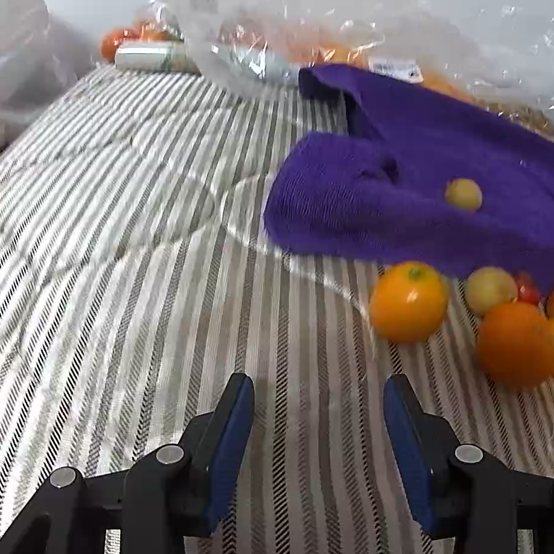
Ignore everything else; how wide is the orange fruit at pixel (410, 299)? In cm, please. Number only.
3.1
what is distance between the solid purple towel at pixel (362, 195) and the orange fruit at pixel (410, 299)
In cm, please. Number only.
5.1
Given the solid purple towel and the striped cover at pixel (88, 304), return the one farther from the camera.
solid purple towel
